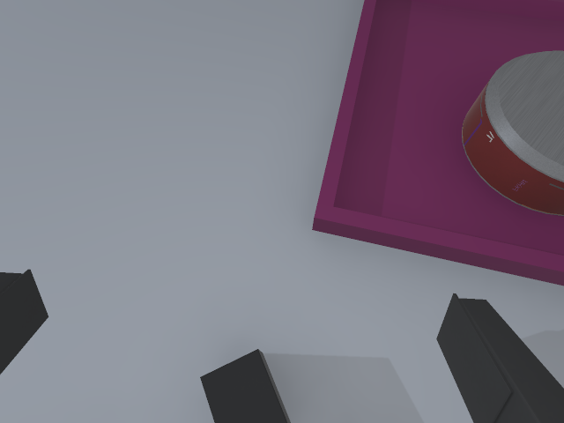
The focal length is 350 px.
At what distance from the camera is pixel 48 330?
16.2 centimetres

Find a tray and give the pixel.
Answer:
(433,165)

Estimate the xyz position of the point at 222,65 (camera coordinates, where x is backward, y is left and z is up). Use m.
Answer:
(-0.234, 0.040, 0.098)

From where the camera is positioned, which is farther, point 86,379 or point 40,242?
point 40,242

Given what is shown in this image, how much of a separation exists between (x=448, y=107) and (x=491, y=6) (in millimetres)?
101

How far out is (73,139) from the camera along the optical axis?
20.9 centimetres

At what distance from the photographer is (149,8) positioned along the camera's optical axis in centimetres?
26.1

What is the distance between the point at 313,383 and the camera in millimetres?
150

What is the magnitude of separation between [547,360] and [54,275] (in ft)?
0.768

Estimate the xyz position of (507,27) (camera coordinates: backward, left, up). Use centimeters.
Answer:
(-24.0, -15.7, 12.8)

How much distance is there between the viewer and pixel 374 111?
0.690ft

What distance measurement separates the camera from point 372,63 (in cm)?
22.7

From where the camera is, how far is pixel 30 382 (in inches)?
5.99

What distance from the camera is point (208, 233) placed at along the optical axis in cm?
18.1

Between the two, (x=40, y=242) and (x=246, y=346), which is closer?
(x=246, y=346)

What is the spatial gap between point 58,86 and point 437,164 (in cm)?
24.3

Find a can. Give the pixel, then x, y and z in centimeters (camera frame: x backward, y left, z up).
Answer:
(562,132), at (-15.8, -12.9, 3.6)

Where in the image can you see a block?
[244, 392]

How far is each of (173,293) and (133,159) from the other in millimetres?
85
